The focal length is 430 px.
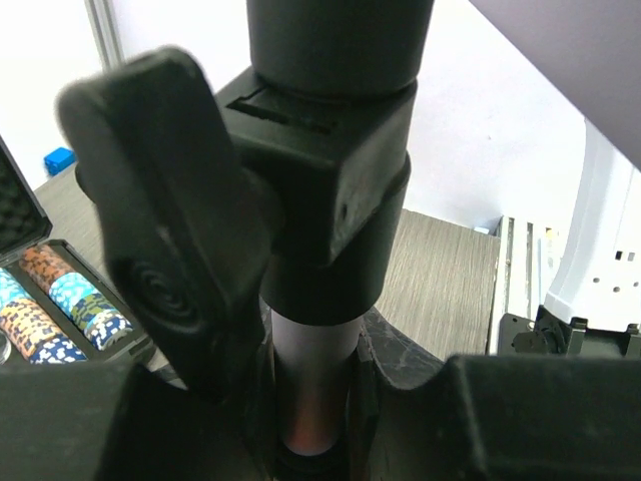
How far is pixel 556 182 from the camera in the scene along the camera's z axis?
0.65m

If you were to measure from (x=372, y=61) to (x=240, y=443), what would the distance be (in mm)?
64

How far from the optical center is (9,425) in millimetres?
31

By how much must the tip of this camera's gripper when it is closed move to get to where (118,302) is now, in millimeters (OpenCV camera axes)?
(-216, 48, 319)

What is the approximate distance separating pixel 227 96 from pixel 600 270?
39.8 centimetres

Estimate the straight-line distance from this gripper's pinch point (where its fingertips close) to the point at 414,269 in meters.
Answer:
0.49

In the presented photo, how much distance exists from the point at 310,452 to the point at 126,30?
2.665 feet

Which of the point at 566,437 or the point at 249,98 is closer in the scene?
the point at 566,437

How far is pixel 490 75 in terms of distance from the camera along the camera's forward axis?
0.58 metres

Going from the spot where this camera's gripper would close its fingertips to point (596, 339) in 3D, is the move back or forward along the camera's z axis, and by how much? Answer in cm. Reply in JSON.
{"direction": "forward", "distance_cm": 23.3}

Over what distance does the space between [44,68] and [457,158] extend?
0.66m

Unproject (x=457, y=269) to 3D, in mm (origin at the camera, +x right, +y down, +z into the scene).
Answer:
(198, 41, 627)

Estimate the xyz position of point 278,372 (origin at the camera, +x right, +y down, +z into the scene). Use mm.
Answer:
(-10, 31, 101)

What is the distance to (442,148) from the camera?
26.58 inches

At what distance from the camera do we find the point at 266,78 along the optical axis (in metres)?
0.07

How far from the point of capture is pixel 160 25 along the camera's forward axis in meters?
0.70

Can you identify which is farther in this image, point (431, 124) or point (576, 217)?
point (431, 124)

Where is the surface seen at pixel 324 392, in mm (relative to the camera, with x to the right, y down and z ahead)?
(1, 35, 100)

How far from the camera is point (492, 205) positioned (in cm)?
71.0

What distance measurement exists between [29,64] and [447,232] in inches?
26.84

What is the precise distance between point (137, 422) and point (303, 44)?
5.1cm

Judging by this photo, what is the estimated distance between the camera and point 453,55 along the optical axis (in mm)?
582

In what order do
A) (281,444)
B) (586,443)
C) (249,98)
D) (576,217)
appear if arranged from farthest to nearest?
(576,217)
(281,444)
(249,98)
(586,443)

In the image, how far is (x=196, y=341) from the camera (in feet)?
0.19

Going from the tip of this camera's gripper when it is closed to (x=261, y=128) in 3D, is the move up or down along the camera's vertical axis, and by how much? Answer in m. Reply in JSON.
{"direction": "up", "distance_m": 0.034}

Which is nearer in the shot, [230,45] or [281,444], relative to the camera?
[281,444]

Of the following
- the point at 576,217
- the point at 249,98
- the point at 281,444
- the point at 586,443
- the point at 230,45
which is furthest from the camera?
the point at 230,45
